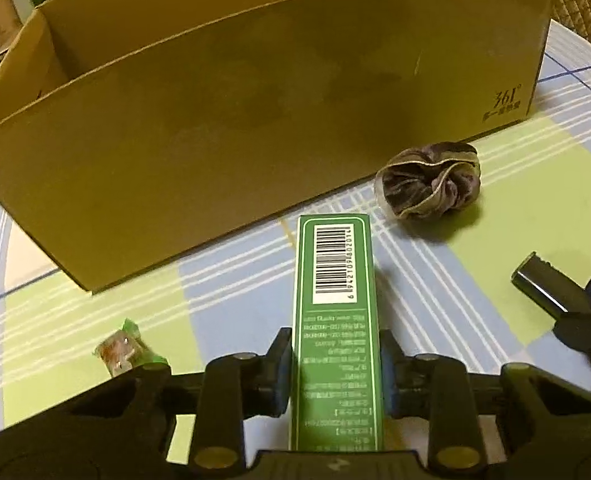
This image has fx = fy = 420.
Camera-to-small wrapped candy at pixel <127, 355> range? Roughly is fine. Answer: about 199 mm
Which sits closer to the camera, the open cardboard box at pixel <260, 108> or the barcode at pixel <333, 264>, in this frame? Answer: the barcode
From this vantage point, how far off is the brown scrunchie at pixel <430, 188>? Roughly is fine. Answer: about 206 mm
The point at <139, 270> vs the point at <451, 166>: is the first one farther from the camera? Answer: yes
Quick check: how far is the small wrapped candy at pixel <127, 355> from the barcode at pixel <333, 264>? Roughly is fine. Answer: about 124 mm
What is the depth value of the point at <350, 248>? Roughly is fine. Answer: about 157 mm
